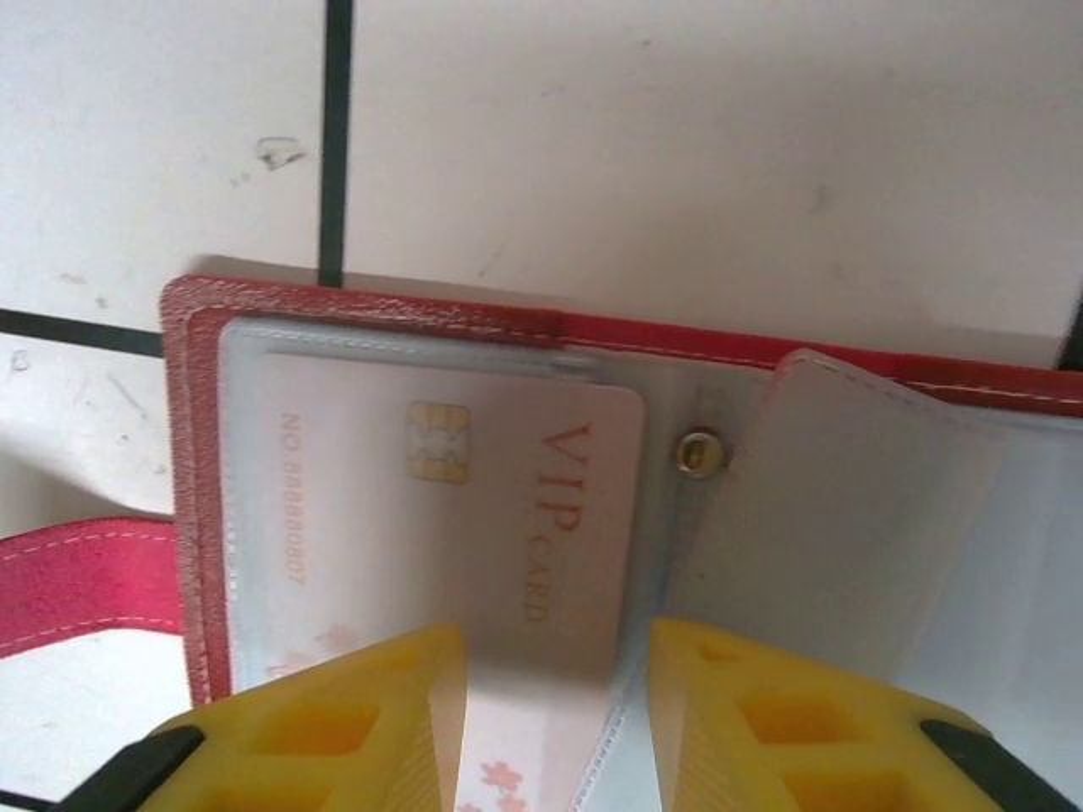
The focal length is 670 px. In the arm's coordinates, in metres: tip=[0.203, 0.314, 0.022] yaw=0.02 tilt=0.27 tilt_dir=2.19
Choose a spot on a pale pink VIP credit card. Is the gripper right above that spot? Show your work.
Pale pink VIP credit card: pixel (508, 489)
Where the gripper would land: (560, 642)
Error right in the image ≈ -0.007 m
Error up in the image ≈ 0.024 m
Image right, in the arm's axes = (cos(yaw), sin(yaw)) = (cos(0.02), sin(0.02)) = (1.000, 0.020)
Image up, in the arm's axes = (-sin(yaw), cos(yaw)) = (-0.020, 1.000)
Move = error right × image right + error up × image up = -0.007 × (1.000, 0.020) + 0.024 × (-0.020, 1.000) = (-0.007, 0.024) m
Goal = tip + move = (0.203, 0.314) + (-0.007, 0.024) = (0.196, 0.338) m
Length of the move = √((-0.007)² + 0.024²) = 0.025 m
Lined up (within 0.02 m)? 0.025 ≥ 0.02, so no
